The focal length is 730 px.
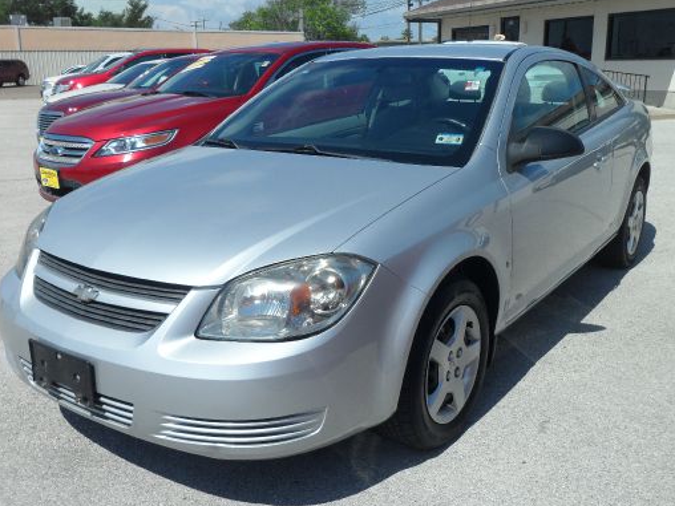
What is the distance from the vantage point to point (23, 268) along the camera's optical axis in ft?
9.48

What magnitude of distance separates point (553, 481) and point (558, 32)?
21.2 m

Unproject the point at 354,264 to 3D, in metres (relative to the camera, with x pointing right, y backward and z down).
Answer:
(0.05, -2.39, 0.04)

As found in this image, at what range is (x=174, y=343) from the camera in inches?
90.1

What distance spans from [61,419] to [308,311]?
4.83ft

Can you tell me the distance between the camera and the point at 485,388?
3.43 m

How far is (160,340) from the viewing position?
7.56ft

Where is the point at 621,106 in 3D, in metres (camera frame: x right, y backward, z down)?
(1.94, -4.98, -1.00)

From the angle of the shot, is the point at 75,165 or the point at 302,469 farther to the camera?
the point at 75,165

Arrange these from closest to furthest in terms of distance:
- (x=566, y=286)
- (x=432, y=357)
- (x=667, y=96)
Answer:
1. (x=432, y=357)
2. (x=566, y=286)
3. (x=667, y=96)

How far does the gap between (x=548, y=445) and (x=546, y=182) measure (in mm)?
1241

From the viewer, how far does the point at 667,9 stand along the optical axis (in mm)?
18125

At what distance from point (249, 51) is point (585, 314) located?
16.3 feet

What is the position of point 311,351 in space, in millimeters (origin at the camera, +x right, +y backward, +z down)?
(-81, -2269, 307)

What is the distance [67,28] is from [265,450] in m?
51.7

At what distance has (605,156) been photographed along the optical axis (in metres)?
4.27

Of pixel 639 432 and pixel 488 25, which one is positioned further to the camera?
pixel 488 25

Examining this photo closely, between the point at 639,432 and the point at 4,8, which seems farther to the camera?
the point at 4,8

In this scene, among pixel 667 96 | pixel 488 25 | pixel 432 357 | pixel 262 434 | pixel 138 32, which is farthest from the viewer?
pixel 138 32

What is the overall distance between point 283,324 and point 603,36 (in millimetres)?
19924

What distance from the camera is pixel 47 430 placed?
10.0ft

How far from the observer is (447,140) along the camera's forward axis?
10.5 feet

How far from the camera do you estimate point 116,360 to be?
234 cm
